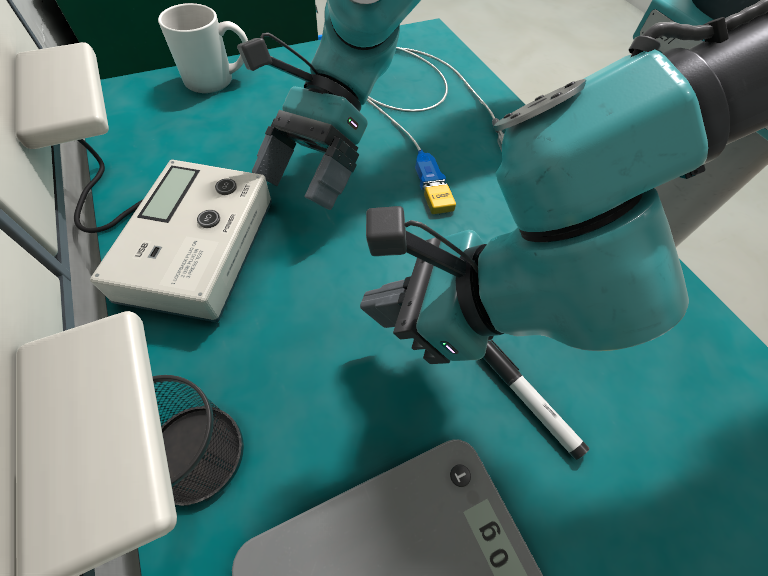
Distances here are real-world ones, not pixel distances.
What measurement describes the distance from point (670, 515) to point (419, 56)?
0.741 m

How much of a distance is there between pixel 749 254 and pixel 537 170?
185.5 centimetres

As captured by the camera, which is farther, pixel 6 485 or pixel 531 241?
pixel 531 241

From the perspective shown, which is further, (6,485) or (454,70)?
(454,70)

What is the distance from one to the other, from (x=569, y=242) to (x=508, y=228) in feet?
1.045

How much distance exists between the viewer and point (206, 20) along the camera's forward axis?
2.006 ft

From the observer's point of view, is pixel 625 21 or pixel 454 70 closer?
pixel 454 70

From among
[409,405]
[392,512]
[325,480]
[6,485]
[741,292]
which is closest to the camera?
[6,485]

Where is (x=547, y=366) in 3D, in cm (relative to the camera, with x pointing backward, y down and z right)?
(-42.8, 8.3, 17.4)

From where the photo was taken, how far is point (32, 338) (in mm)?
85

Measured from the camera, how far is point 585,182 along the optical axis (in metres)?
0.200

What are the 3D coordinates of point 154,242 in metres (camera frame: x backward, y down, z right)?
(-0.422, -0.048, -0.241)

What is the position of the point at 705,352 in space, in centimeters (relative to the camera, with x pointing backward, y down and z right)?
(-44.7, 7.2, 35.7)

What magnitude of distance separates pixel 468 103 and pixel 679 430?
540 mm

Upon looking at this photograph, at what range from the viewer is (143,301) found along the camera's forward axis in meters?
0.415

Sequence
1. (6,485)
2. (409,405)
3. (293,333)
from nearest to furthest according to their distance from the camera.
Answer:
1. (6,485)
2. (409,405)
3. (293,333)

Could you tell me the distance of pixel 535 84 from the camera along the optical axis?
203.9 centimetres

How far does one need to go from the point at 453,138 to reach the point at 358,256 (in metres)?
0.266

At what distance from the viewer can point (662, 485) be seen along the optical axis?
37.2 cm

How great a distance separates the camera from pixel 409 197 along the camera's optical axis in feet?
1.791

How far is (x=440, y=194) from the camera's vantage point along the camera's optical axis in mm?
530

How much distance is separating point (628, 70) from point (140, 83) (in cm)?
71.5

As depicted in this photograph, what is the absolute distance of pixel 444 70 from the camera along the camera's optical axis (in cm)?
71.0
